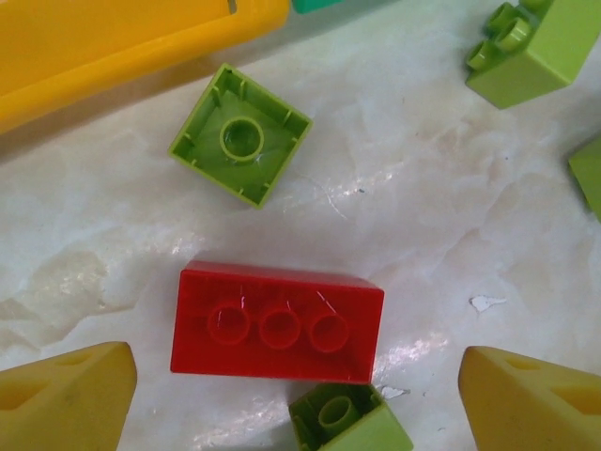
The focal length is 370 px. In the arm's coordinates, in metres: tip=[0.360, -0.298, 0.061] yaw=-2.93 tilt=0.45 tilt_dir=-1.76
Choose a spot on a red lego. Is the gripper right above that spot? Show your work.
Red lego: at (278, 322)
Where the gripper would land: (284, 335)
Gap right in the picture ≈ -0.002 m
Gap up in the picture ≈ 0.004 m
Picture right, in the arm's axes = (cos(yaw), sin(yaw)) = (cos(-2.93), sin(-2.93)) = (-0.978, -0.210)
Picture up, in the arm's axes = (-sin(yaw), cos(yaw)) = (0.210, -0.978)
Move = gap right × picture right + gap up × picture up = -0.002 × (-0.978, -0.210) + 0.004 × (0.210, -0.978) = (0.003, -0.003) m
Target = tip + move = (0.360, -0.298) + (0.003, -0.003) = (0.363, -0.301) m
Length of the move = √(0.003² + (-0.003)²) = 0.004 m
Lined up (within 0.02 m)? 0.004 < 0.02, so yes
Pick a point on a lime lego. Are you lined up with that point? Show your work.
Lime lego: at (347, 420)
Where the gripper would land: (284, 335)
Gap right in the picture ≈ 0.020 m
Gap up in the picture ≈ -0.028 m
Picture right, in the arm's axes = (cos(yaw), sin(yaw)) = (cos(-2.93), sin(-2.93)) = (-0.978, -0.210)
Picture up, in the arm's axes = (-sin(yaw), cos(yaw)) = (0.210, -0.978)
Move = gap right × picture right + gap up × picture up = 0.020 × (-0.978, -0.210) + (-0.028) × (0.210, -0.978) = (-0.025, 0.023) m
Target = tip + move = (0.360, -0.298) + (-0.025, 0.023) = (0.335, -0.275) m
Length of the move = √((-0.025)² + 0.023²) = 0.034 m
Lined up (within 0.02 m)? 0.034 ≥ 0.02, so no
